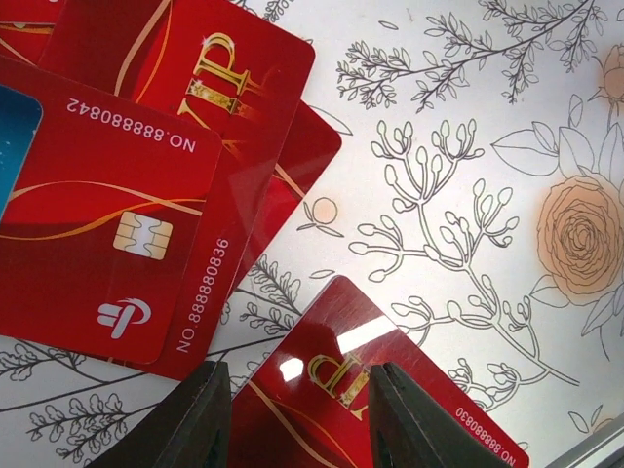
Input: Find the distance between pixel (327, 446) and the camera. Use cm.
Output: Approximately 10.7 cm.
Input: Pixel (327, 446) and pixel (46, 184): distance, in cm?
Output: Looks like 8.9 cm.
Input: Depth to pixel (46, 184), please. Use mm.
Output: Somewhere near 84 mm.
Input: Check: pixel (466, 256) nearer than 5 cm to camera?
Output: No
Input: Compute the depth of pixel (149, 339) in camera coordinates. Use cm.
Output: Estimated at 9.1 cm.
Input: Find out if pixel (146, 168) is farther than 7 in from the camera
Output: No
